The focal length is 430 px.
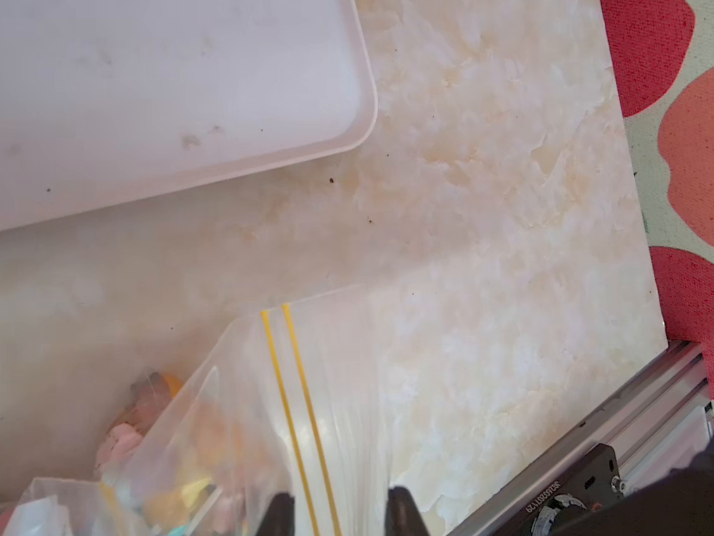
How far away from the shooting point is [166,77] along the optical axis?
226 millimetres

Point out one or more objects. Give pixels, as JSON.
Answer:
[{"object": "zip strip", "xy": [304, 423]}]

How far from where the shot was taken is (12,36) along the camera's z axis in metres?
0.19

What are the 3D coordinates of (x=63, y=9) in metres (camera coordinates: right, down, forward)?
(-0.145, -0.119, 0.201)

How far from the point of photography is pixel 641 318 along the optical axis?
471mm

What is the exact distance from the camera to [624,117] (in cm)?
53.2

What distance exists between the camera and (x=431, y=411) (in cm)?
31.8

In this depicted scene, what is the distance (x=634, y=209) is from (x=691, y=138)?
102mm

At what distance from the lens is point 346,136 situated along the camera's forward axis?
282mm

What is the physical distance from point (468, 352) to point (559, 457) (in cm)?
14.2

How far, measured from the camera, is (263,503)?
197mm

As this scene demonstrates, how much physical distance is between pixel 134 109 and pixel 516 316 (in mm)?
316

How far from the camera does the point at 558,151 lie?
0.41 m

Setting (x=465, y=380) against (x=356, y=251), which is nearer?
(x=356, y=251)

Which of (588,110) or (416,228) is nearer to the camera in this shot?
(416,228)

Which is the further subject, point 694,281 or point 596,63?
point 694,281

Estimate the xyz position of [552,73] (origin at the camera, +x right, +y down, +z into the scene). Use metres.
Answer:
(0.179, -0.169, 0.406)

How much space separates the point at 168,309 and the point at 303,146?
0.12 metres
